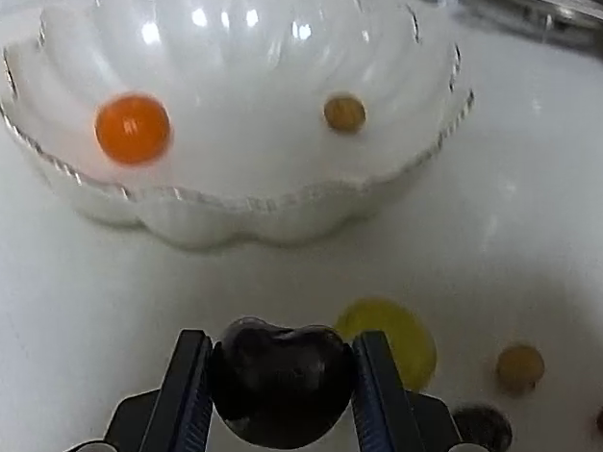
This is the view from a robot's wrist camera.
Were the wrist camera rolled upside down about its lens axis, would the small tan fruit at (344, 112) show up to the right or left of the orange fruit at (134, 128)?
Left

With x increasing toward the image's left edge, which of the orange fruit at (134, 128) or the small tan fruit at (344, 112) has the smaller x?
The small tan fruit

